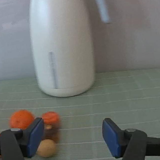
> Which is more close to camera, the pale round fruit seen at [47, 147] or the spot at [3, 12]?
The pale round fruit seen at [47, 147]
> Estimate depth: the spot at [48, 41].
33.9 cm
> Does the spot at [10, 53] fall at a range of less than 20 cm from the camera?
No
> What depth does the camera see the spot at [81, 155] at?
24.4 cm
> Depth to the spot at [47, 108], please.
35.4 cm
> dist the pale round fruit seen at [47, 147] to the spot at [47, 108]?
12.6 cm
